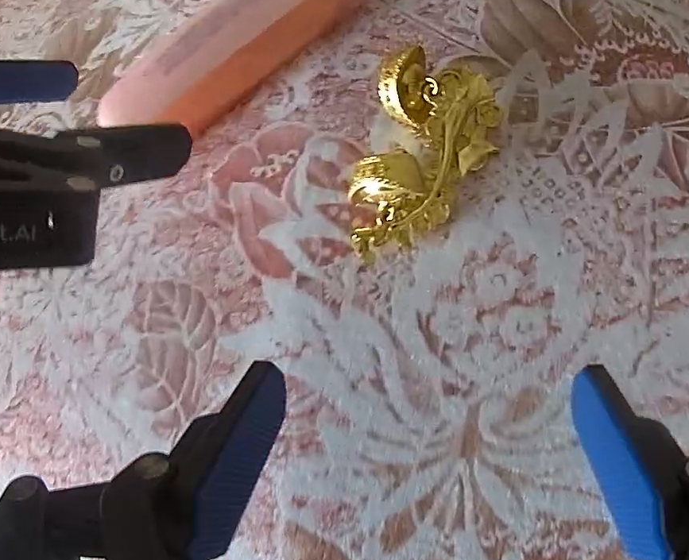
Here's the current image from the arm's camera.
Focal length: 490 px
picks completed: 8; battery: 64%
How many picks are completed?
8 picks are completed.
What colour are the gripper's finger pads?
Blue
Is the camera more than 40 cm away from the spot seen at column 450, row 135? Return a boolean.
false
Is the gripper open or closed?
The gripper is open.
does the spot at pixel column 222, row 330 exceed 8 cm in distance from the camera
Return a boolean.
true
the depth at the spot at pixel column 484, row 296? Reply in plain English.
I'd say 17 cm.
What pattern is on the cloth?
Flowers and leaves
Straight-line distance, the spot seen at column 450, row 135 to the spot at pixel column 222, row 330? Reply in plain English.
Around 11 cm, point to point.
